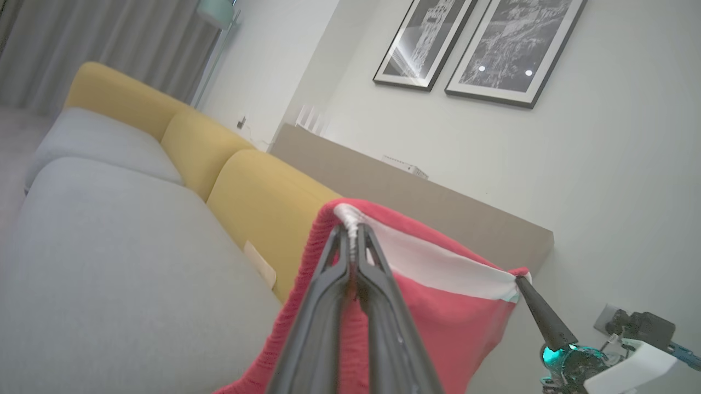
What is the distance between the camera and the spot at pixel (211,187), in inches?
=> 55.4 inches
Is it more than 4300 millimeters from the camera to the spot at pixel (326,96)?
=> Nope
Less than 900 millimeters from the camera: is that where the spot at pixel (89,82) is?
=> Nope
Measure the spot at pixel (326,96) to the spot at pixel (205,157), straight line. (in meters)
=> 0.892 meters
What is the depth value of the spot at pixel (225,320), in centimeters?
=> 57.2 centimeters
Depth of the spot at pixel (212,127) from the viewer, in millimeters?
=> 1631 millimeters
